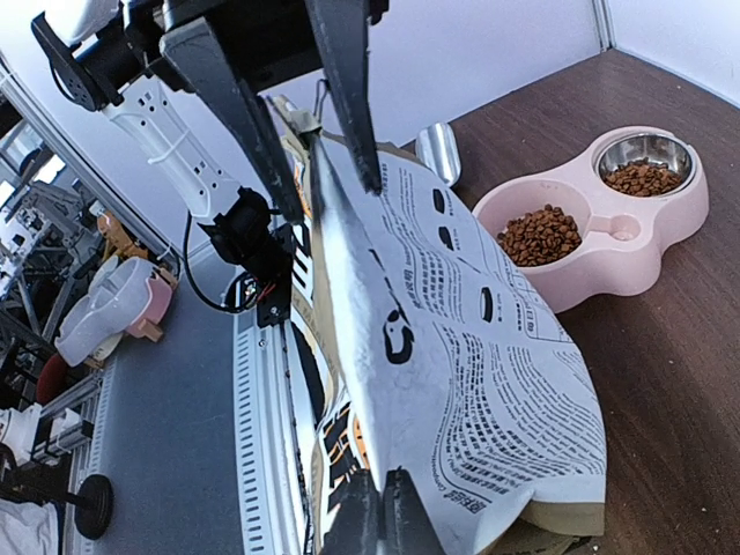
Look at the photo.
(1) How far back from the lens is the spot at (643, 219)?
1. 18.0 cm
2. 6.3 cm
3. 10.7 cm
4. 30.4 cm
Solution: 4
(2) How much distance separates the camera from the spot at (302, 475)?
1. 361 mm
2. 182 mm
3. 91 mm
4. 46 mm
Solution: 1
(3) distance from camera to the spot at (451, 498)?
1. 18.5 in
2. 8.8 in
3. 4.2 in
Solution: 3
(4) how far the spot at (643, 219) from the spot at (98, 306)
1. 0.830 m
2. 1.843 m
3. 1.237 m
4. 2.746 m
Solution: 1
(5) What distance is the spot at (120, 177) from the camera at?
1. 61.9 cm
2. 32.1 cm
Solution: 1
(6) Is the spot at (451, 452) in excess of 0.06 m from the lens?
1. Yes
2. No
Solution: 1
